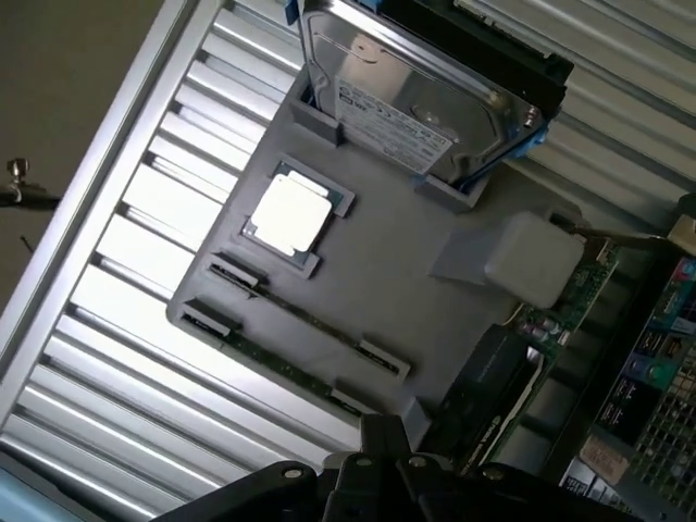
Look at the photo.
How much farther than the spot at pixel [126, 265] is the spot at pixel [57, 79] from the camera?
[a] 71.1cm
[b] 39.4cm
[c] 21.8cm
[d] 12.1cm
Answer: a
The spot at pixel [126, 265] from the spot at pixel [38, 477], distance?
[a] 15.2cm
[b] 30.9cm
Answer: a
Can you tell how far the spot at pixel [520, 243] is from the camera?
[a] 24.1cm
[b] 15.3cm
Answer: b
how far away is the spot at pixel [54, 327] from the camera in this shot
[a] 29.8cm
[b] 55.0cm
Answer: a
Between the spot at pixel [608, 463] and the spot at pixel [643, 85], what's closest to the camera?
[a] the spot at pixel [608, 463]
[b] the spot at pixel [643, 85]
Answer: a
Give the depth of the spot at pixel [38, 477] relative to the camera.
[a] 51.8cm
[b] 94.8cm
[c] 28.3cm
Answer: c
